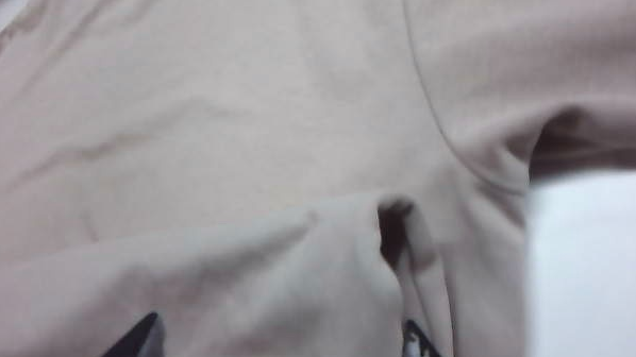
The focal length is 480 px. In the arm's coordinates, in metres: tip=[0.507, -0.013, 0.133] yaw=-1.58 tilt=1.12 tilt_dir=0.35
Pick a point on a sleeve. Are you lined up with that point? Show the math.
Sleeve: pixel (554, 47)
Going straight down, the gripper lands at: (384, 342)
Error right in the image ≈ 0.048 m
Error up in the image ≈ 0.101 m
Image right, in the arm's axes = (cos(yaw), sin(yaw)) = (cos(-1.58), sin(-1.58)) = (-0.009, -1.000)
Image up, in the arm's axes = (-sin(yaw), cos(yaw)) = (1.000, -0.009)
Move = error right × image right + error up × image up = 0.048 × (-0.009, -1.000) + 0.101 × (1.000, -0.009) = (0.101, -0.049) m
Goal = tip + move = (0.507, -0.013) + (0.101, -0.049) = (0.608, -0.062) m
Length of the move = √(0.101² + (-0.049)²) = 0.112 m
Lined up (within 0.02 m)? 0.112 ≥ 0.02, so no
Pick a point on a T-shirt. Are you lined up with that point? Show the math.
T-shirt: pixel (246, 99)
Going straight down, the gripper lands at: (384, 342)
Error right in the image ≈ -0.101 m
Error up in the image ≈ 0.124 m
Image right, in the arm's axes = (cos(yaw), sin(yaw)) = (cos(-1.58), sin(-1.58)) = (-0.009, -1.000)
Image up, in the arm's axes = (-sin(yaw), cos(yaw)) = (1.000, -0.009)
Move = error right × image right + error up × image up = -0.101 × (-0.009, -1.000) + 0.124 × (1.000, -0.009) = (0.125, 0.100) m
Goal = tip + move = (0.507, -0.013) + (0.125, 0.100) = (0.632, 0.087) m
Length of the move = √(0.125² + 0.100²) = 0.160 m
Lined up (within 0.02 m)? 0.160 ≥ 0.02, so no
